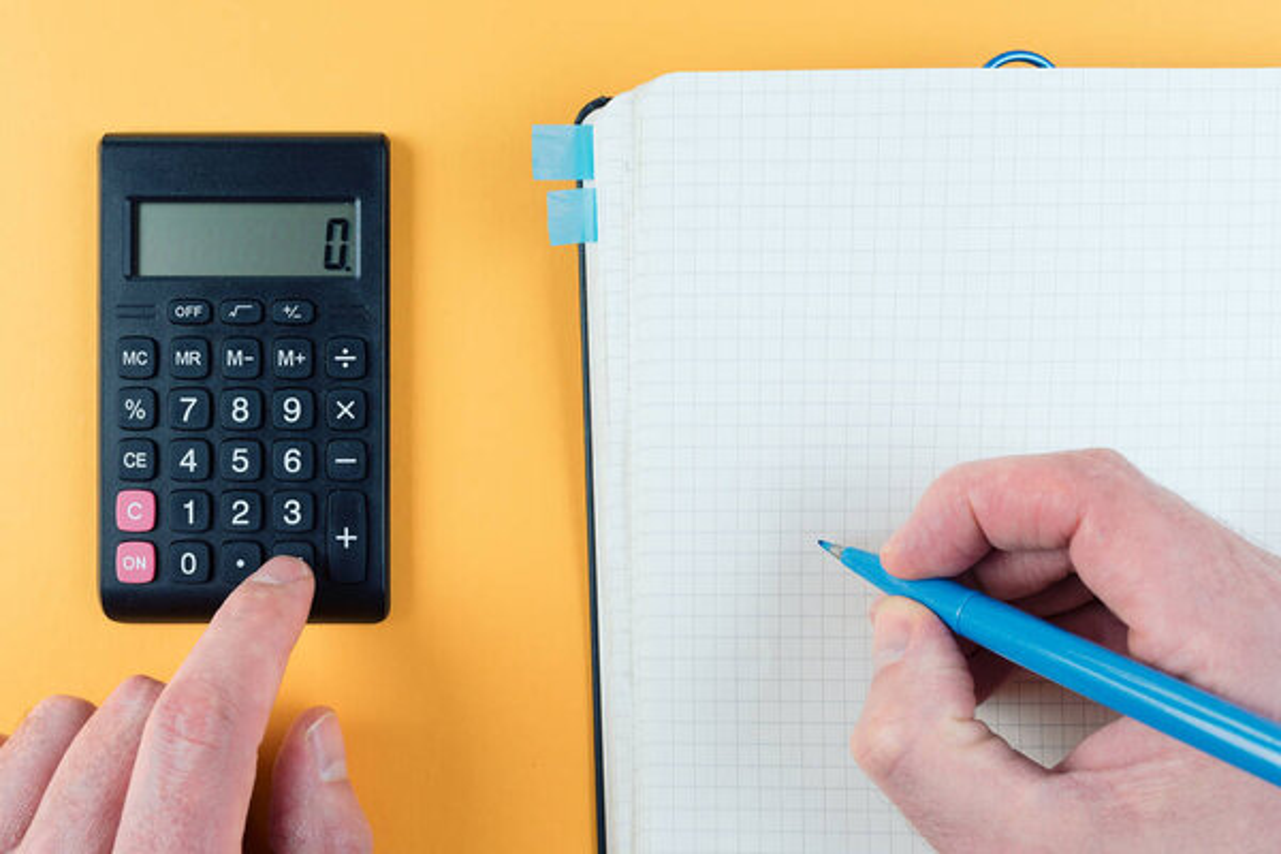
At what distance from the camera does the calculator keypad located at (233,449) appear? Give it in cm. 28.6 centimetres
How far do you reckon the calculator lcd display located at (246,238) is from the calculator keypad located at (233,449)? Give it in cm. 4.7 centimetres
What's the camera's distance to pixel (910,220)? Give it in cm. 27.6 centimetres
